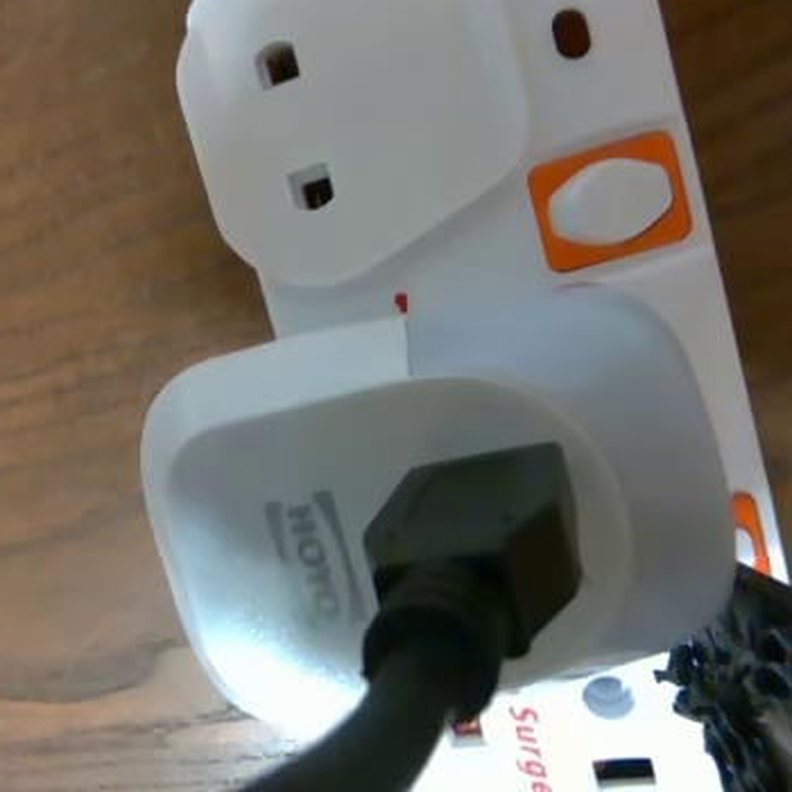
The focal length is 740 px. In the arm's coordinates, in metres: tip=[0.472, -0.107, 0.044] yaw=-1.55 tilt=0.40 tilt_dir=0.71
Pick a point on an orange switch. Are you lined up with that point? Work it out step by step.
Orange switch: pixel (609, 200)
Where the gripper would land: (290, 650)
Offset right in the picture: about 0.039 m
Offset up in the picture: about 0.059 m
Picture right, in the arm's axes = (cos(yaw), sin(yaw)) = (cos(-1.55), sin(-1.55)) = (0.021, -1.000)
Picture up, in the arm's axes = (-sin(yaw), cos(yaw)) = (1.000, 0.021)
Move = offset right * picture right + offset up * picture up = 0.039 * (0.021, -1.000) + 0.059 * (1.000, 0.021) = (0.060, -0.038) m
Goal = tip + move = (0.472, -0.107) + (0.060, -0.038) = (0.532, -0.145) m
Distance to move = sqrt(0.060^2 + (-0.038)^2) = 0.071 m
Lined up (within 0.02 m)? 0.071 >= 0.02, so no
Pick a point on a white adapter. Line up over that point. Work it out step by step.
White adapter: pixel (252, 467)
Where the gripper would land: (290, 650)
Offset right in the picture: about -0.002 m
Offset up in the picture: about 0.026 m
Picture right, in the arm's axes = (cos(yaw), sin(yaw)) = (cos(-1.55), sin(-1.55)) = (0.021, -1.000)
Picture up, in the arm's axes = (-sin(yaw), cos(yaw)) = (1.000, 0.021)
Move = offset right * picture right + offset up * picture up = -0.002 * (0.021, -1.000) + 0.026 * (1.000, 0.021) = (0.026, 0.003) m
Goal = tip + move = (0.472, -0.107) + (0.026, 0.003) = (0.498, -0.104) m
Distance to move = sqrt(0.026^2 + 0.003^2) = 0.026 m
Lined up already (within 0.02 m)? 0.026 >= 0.02, so no
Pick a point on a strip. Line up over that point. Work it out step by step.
Strip: pixel (345, 114)
Where the gripper would land: (290, 650)
Offset right in the picture: about 0.002 m
Offset up in the picture: about 0.071 m
Picture right, in the arm's axes = (cos(yaw), sin(yaw)) = (cos(-1.55), sin(-1.55)) = (0.021, -1.000)
Picture up, in the arm's axes = (-sin(yaw), cos(yaw)) = (1.000, 0.021)
Move = offset right * picture right + offset up * picture up = 0.002 * (0.021, -1.000) + 0.071 * (1.000, 0.021) = (0.071, -0.001) m
Goal = tip + move = (0.472, -0.107) + (0.071, -0.001) = (0.543, -0.108) m
Distance to move = sqrt(0.071^2 + (-0.001)^2) = 0.071 m
Lined up already (within 0.02 m)? 0.071 >= 0.02, so no
